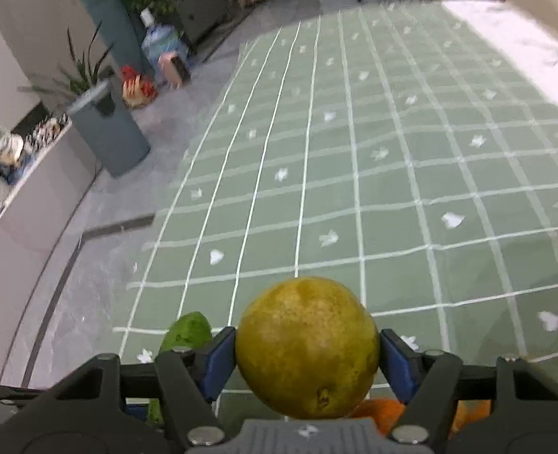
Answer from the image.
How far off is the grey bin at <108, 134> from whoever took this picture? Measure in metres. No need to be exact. 1.4 meters.
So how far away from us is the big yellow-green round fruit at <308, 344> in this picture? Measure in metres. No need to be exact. 0.1 meters.
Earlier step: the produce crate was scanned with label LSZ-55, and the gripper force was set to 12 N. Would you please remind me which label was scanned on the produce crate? The label was LSZ-55.
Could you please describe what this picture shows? A dark gripper is at the bottom of the view with a round yellow-green fruit between its jaws, in front of a green surface with a white grid and small white shapes, while a grey container and other items sit in the background at the upper left.
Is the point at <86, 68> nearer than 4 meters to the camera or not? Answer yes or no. Yes.
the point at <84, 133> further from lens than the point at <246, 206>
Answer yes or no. Yes.
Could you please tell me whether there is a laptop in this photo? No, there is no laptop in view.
